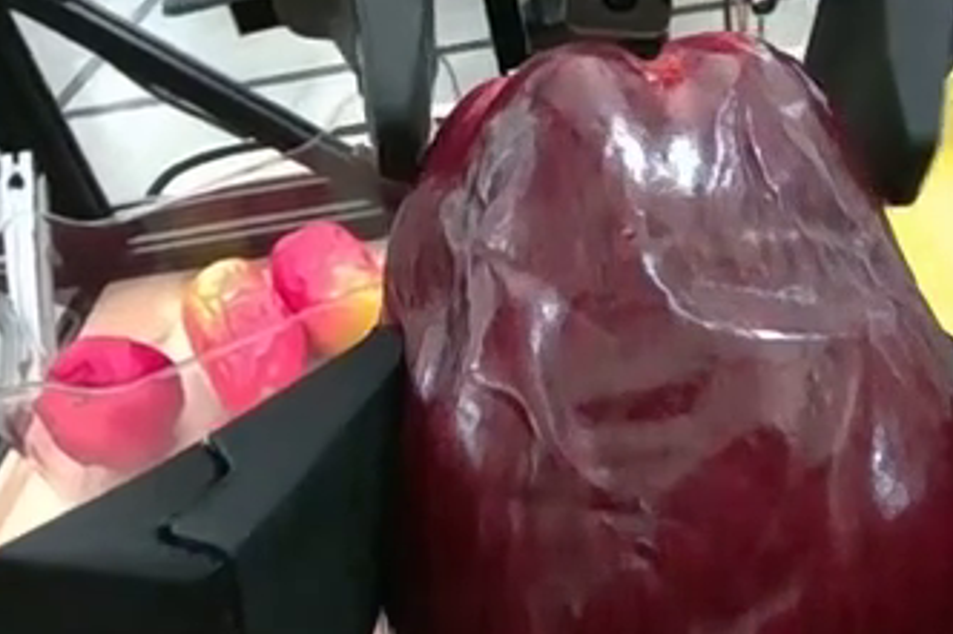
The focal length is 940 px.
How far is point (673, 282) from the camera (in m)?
0.084
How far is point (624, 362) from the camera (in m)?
0.081
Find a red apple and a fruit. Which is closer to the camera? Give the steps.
Red apple: at (325, 265), depth ≈ 51.9 cm
Fruit: at (107, 405), depth ≈ 42.9 cm
Depths: 42.9 < 51.9
Answer: fruit
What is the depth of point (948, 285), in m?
0.506
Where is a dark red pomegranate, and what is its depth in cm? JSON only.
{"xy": [696, 549], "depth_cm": 7.6}
